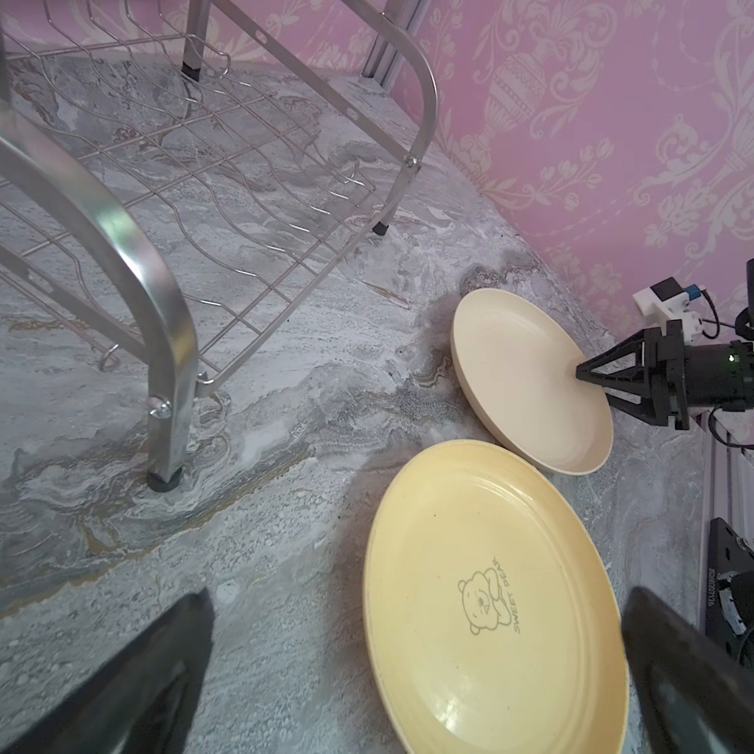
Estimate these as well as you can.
Seen through the back of a slide of this image, which side holds the rack near (118, 166), right or left?
Options: left | right
right
If this photo were flipped top-to-bottom, on which side would the beige plate near (516, 357) appear, right or left?
Options: right | left
right
Cropping away the half of the image without the beige plate near (516, 357), which half would be kept, left or right?
Options: right | left
right
